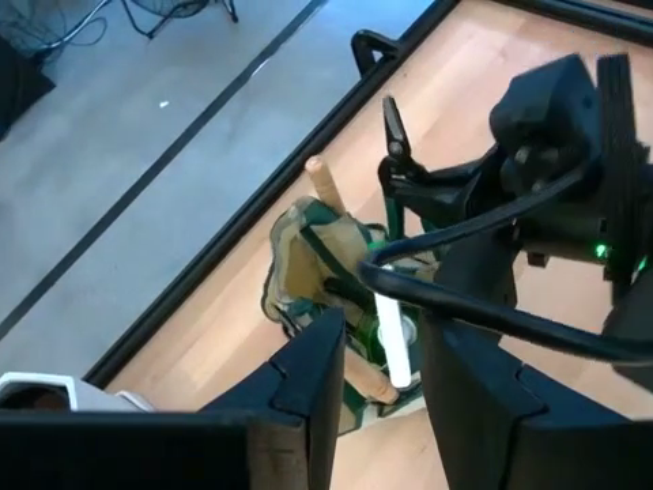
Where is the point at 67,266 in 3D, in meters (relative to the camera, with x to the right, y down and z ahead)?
(-1.066, 0.087, 1.830)

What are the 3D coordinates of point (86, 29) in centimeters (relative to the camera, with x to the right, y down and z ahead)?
(-139.4, -125.3, 258.5)

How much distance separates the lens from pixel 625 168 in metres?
0.18

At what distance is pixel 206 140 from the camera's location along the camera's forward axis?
190.7 cm

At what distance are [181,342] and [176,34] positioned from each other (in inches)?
88.26

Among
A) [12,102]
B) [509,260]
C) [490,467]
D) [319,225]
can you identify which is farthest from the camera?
[12,102]

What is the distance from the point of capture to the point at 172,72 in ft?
7.17

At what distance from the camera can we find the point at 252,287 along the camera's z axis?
1.712 feet

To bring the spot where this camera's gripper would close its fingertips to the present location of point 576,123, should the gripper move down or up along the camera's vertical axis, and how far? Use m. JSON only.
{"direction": "up", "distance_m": 0.076}

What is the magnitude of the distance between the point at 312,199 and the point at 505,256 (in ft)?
0.64

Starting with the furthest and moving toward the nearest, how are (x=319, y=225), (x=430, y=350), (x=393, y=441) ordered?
1. (x=393, y=441)
2. (x=319, y=225)
3. (x=430, y=350)

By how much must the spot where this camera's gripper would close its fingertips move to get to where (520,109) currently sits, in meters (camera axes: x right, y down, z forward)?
(0.078, -0.084, 0.094)

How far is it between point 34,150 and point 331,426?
265.5 cm

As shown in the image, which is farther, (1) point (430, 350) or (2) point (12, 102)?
(2) point (12, 102)

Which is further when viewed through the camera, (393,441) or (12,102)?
(12,102)

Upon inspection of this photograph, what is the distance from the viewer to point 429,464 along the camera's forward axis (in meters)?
0.39

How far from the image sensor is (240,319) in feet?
1.67

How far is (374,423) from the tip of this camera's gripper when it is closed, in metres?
0.35

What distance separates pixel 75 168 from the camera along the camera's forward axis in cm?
208.0

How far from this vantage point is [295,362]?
0.242 ft

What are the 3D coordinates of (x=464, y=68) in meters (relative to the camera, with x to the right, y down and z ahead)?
(0.179, -0.229, 0.566)

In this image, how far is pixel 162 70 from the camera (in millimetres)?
2216

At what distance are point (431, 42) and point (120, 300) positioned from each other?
4.897 ft

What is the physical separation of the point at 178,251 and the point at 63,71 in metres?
1.54

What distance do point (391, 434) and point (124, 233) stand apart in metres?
1.68

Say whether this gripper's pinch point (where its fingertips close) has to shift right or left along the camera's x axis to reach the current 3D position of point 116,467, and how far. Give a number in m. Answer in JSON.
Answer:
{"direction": "left", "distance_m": 0.031}

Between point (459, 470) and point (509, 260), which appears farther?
point (509, 260)
